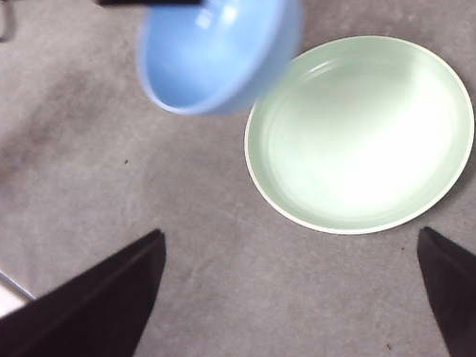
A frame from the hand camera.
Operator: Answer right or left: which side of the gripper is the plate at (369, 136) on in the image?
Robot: right
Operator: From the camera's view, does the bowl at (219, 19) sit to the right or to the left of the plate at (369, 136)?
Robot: left
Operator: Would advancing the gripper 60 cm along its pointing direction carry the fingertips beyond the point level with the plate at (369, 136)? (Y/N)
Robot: Y
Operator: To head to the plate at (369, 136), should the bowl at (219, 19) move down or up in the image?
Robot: down
